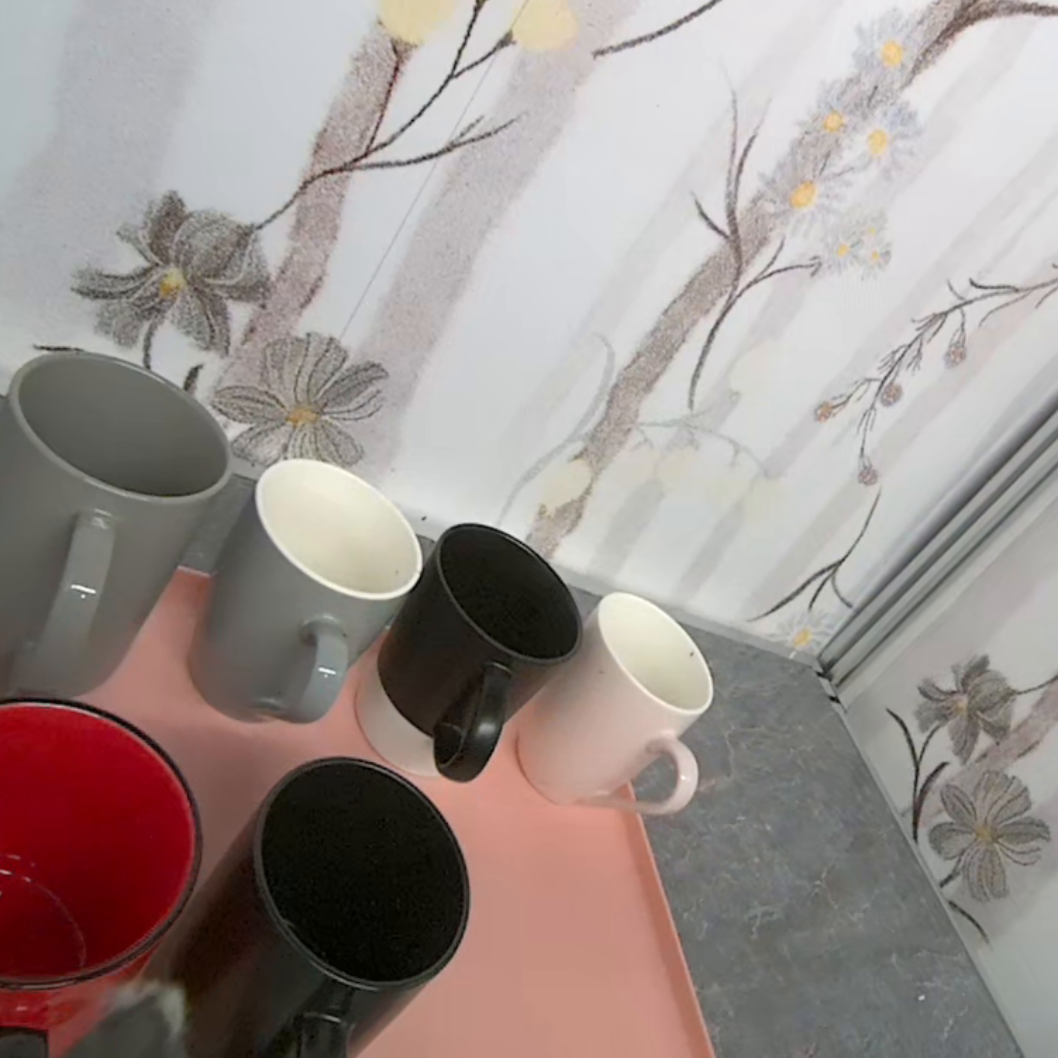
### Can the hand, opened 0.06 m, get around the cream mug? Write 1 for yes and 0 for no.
0

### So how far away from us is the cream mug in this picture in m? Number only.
0.500

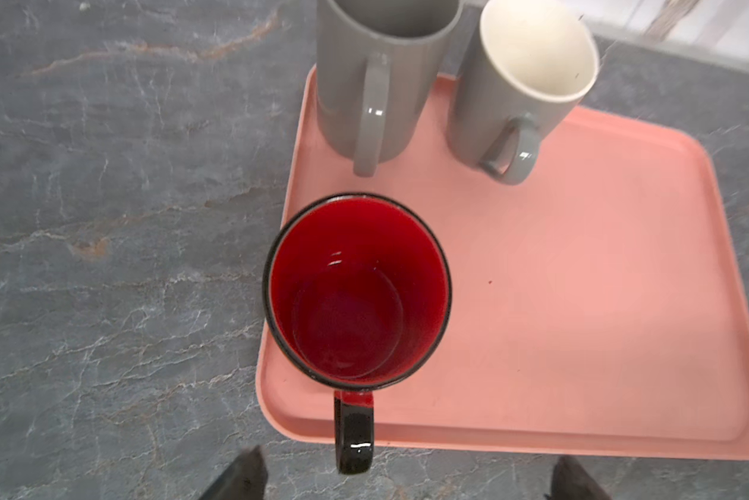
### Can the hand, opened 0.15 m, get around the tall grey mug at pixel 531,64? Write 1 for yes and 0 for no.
1

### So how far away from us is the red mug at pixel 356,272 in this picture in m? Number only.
0.264

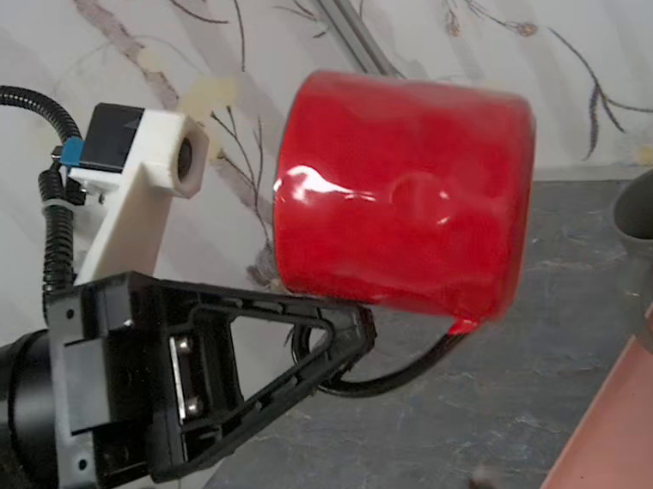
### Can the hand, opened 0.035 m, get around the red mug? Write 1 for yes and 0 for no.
0

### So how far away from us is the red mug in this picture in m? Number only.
0.192

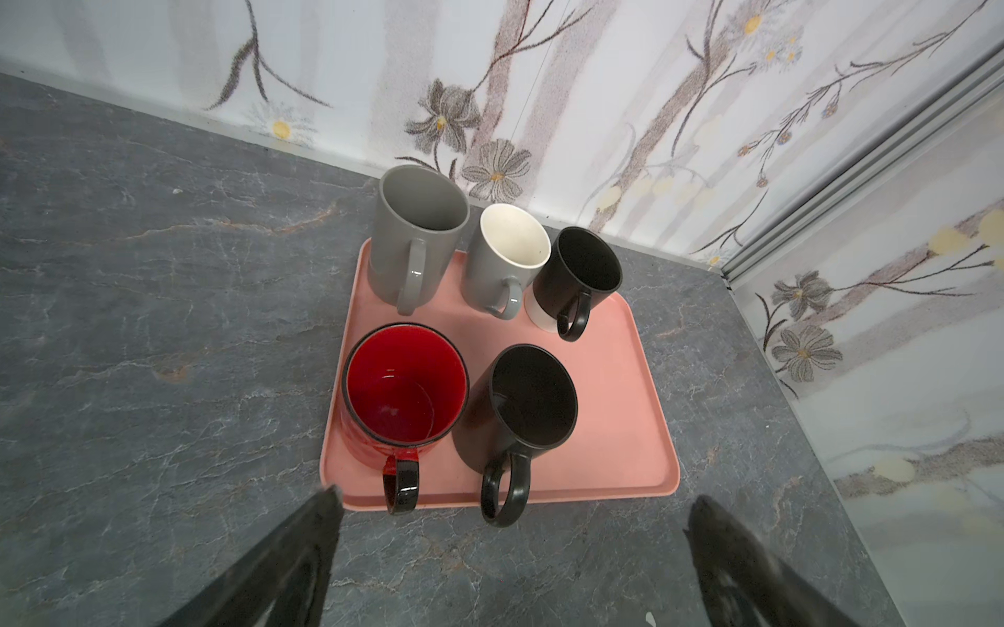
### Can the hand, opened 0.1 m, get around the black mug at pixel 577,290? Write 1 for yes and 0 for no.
1

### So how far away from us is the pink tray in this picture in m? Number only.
0.393

